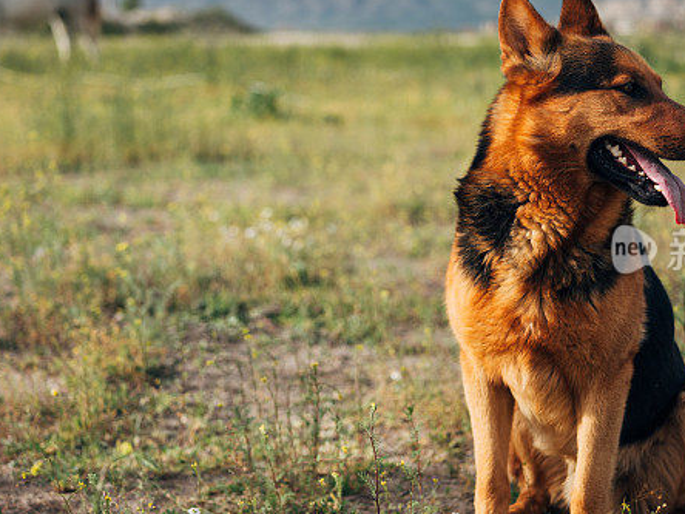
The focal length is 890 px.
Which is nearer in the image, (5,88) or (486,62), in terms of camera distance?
(5,88)

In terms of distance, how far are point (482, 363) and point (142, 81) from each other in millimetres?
14383

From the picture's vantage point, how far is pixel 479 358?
3.09 meters

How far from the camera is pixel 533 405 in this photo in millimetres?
3080

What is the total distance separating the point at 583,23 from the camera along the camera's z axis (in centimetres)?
326

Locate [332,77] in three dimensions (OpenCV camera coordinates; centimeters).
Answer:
(-21, -375, 1854)

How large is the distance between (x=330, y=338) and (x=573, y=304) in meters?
2.69

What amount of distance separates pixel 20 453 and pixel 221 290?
211 cm

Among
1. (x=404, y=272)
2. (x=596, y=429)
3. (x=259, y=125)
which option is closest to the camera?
(x=596, y=429)

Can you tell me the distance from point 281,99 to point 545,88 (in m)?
12.1

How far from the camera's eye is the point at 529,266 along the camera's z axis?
303 centimetres

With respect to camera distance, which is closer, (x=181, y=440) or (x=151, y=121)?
(x=181, y=440)

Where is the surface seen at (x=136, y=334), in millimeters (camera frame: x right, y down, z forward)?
(-1194, 446, 5137)

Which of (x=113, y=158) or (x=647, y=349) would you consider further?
(x=113, y=158)

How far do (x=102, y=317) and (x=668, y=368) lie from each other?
3474 millimetres

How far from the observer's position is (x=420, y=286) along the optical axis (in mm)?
6323

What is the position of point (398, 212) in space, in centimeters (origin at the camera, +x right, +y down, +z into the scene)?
(51, -41, 805)

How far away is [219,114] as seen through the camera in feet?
42.8

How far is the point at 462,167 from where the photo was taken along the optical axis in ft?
31.5

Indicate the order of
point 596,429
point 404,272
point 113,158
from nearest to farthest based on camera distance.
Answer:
point 596,429
point 404,272
point 113,158

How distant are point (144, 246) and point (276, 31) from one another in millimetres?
34825

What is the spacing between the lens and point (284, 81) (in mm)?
17647

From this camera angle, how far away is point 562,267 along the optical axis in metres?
3.02
